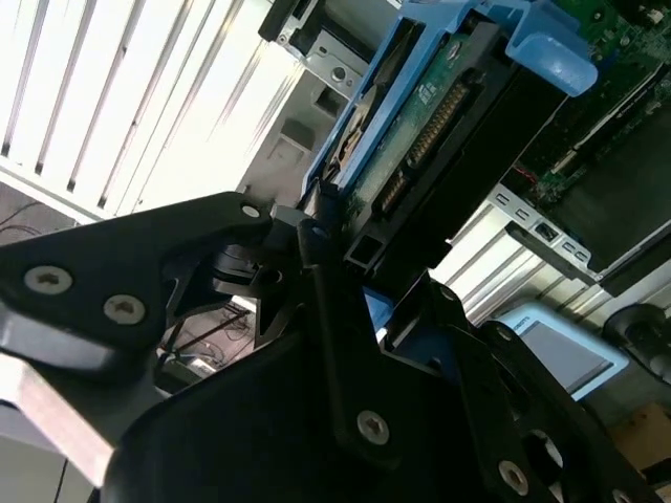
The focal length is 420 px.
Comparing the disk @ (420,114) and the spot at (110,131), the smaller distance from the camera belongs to the disk @ (420,114).
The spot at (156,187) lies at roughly 51.5 cm from the camera.
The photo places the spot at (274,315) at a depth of 10.6 cm.
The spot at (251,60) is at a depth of 43.1 cm.
